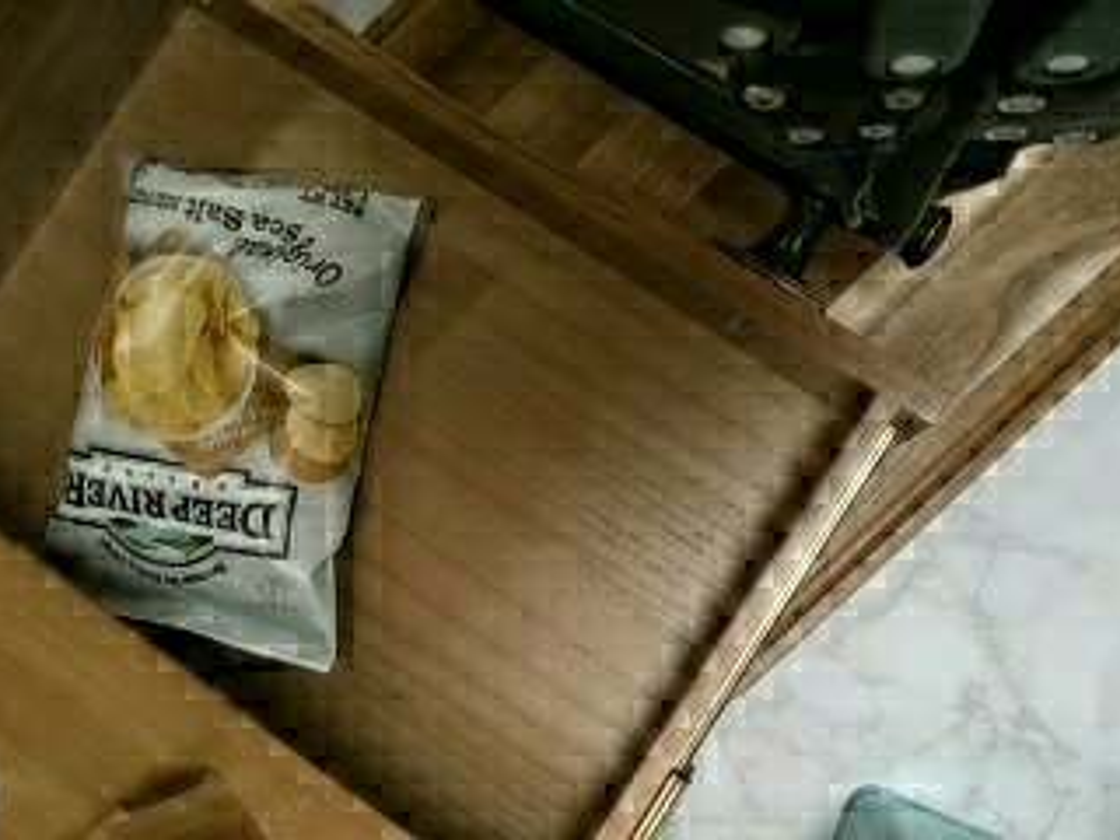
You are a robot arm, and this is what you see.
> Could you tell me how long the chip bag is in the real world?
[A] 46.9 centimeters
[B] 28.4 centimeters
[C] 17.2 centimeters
[C] 17.2 centimeters
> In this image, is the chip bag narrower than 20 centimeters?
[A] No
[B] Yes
[B] Yes
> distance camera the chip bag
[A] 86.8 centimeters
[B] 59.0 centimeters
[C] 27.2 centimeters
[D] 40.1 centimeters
[D] 40.1 centimeters
